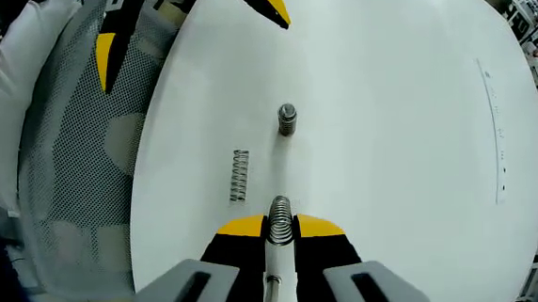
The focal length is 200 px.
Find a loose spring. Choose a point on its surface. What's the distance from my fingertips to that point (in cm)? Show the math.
Where the fingertips would meet: pixel (287, 214), depth ≈ 12.5 cm
Loose spring: pixel (241, 174), depth ≈ 19.6 cm
Forward = object depth - fingertip depth = 19.6 - 12.5 = 7.1 cm
Right of the fingertips ≈ -4.5 cm
Down from the fingertips ≈ -1.0 cm
Distance = sqrt(forward^2 + right^2 + down^2) = sqrt(7.1^2 + (-4.5)^2 + (-1.0)^2) = 8.5 cm
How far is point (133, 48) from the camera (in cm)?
20.9
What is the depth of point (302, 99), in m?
0.22
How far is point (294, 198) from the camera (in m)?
0.19
